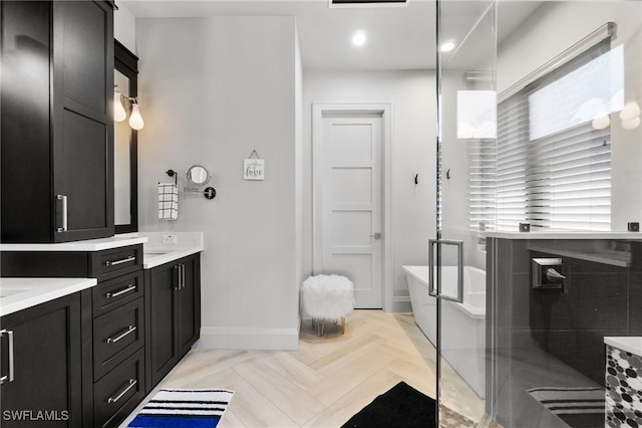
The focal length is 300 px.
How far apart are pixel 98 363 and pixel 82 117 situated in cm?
128

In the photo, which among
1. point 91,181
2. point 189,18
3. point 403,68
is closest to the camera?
point 91,181

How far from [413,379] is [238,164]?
2141 mm

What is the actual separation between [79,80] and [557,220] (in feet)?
8.12

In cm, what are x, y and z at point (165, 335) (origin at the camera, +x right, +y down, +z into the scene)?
(-106, 82, 205)

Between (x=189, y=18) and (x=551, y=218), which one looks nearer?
(x=551, y=218)

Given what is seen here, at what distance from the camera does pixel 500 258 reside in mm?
1312

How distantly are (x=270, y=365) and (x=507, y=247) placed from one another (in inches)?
72.9

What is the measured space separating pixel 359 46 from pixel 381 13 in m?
0.49

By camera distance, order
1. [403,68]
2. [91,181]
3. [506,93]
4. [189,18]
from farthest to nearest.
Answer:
[403,68] → [189,18] → [91,181] → [506,93]

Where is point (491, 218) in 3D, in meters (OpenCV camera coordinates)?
(0.71, 0.02, 1.27)

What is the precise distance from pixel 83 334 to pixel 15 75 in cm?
126

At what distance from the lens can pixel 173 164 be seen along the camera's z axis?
8.57ft

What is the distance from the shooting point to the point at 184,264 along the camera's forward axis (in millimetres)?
2316

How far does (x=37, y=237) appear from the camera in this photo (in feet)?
4.76

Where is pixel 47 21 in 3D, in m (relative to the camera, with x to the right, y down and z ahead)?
(-1.32, -0.93, 1.46)

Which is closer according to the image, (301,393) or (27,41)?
(27,41)

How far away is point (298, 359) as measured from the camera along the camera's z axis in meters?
2.41

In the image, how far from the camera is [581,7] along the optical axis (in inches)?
51.1

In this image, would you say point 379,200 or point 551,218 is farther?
point 379,200

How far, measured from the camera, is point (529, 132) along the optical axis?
4.58 feet

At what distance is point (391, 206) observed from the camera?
350 cm

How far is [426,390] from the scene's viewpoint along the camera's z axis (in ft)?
6.55
